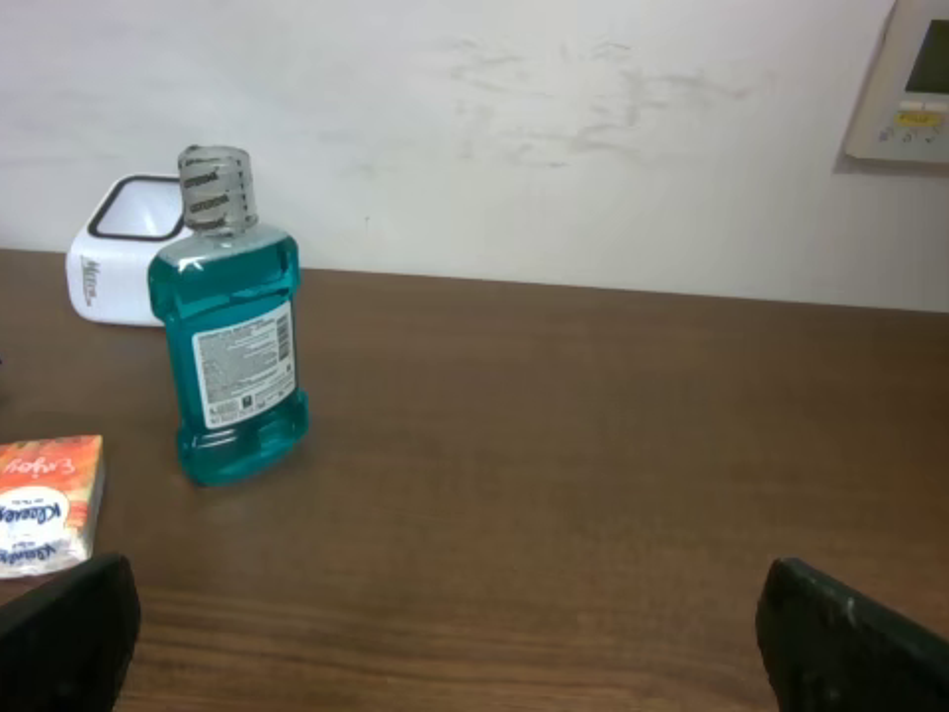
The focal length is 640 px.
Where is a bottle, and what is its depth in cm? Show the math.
Pixel: (224, 275)
Edges: (216, 147), (236, 479)
Apparent size = sqrt((236 - 216)**2 + (479 - 147)**2) = 333 px
Real size ~ 17.4 cm
Distance from the camera = focal length * real size / apparent size = 640 * 17.4 / 333 = 33.4 cm
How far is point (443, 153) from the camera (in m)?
0.58
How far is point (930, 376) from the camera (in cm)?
51.8
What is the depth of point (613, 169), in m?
0.59
